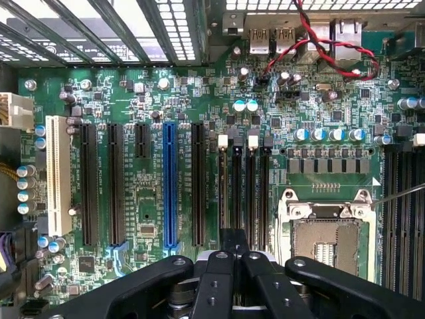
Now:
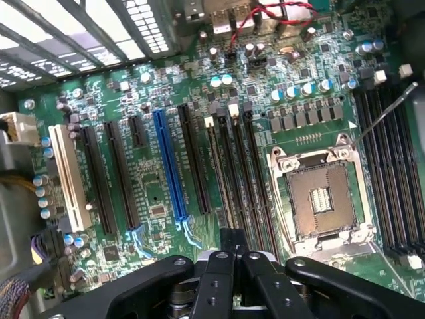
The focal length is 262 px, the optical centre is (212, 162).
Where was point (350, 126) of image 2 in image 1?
[374, 184]
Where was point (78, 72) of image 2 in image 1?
[91, 61]
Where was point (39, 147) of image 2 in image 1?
[31, 134]
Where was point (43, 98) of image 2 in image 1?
[47, 82]
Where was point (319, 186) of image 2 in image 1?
[326, 241]
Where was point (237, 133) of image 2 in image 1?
[250, 166]
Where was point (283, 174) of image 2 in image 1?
[291, 220]
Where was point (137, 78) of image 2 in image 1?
[154, 82]
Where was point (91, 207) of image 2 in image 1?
[74, 212]
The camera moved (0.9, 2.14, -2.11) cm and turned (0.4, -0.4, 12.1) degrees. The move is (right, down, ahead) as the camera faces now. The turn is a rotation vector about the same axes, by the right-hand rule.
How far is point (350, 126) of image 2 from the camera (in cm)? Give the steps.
Match in image 1: (374, 184)
Lens distortion: small
With the camera's turn undone = (374, 184) rotated by (-0.4, 0.4, -12.1) degrees = (378, 151)
Shift in x = 378 - 350 = 28 px
Pixels from centre = 378 - 212 = 166 px
Depth = (focal length * move right - pixels from centre * move ahead) / shift = (262 * 0.9 - 166 * (-2.11)) / 28 = (235.8 - (-350.26)) / 28 = 586.06 / 28 = 20.9 cm
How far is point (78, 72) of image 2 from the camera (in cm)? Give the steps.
Match in image 1: (91, 61)
Lens distortion: small
With the camera's turn undone = (91, 61) rotated by (-0.4, 0.4, -12.1) degrees = (75, 91)
Shift in y = 91 - 72 = 19 px
Pixels from centre = 91 - 162 = -71 px
Depth = (focal length * move down - pixels from centre * move ahead) / shift = (262 * 2.14 - (-71) * (-2.11)) / 19 = (560.68 - 149.81) / 19 = 410.87 / 19 = 21.6 cm
